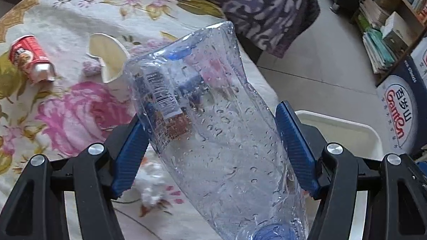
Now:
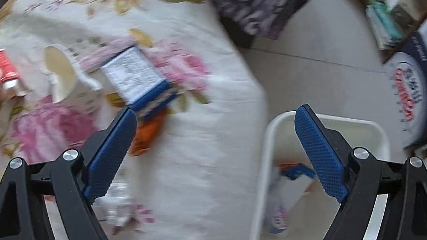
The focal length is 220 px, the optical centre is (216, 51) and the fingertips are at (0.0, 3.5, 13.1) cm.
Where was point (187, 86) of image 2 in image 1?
[213, 85]
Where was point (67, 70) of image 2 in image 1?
[117, 56]
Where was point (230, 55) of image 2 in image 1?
[248, 64]
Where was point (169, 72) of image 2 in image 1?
[198, 72]
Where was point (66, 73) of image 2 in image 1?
[115, 59]
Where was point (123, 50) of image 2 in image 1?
[158, 50]
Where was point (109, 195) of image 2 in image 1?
[146, 173]
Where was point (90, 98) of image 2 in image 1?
[128, 87]
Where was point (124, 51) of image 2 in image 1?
[159, 50]
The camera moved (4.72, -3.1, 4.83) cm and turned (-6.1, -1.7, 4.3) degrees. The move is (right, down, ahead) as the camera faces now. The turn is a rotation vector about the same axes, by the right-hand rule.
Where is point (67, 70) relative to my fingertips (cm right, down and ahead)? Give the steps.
Match in image 1: (117, 56)
Lens distortion: too large to triangulate
Depth by eye ≈ 18.9 cm
Right of the camera ≈ -15.4 cm
Down from the camera ≈ 2.0 cm
From the fingertips = (right, down, depth) - fingertips = (-15.4, 2.0, 18.9) - (0.0, 3.5, 13.1) = (-15.4, -1.5, 5.8) cm
If I closed now, would that point be between the fingertips? no
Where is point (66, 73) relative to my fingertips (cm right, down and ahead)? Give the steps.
Match in image 1: (115, 59)
Lens distortion: too large to triangulate
Depth by eye ≈ 18.7 cm
Right of the camera ≈ -15.4 cm
Down from the camera ≈ 2.3 cm
From the fingertips = (right, down, depth) - fingertips = (-15.4, 2.3, 18.7) - (0.0, 3.5, 13.1) = (-15.4, -1.2, 5.6) cm
If I closed now, would that point be between the fingertips? no
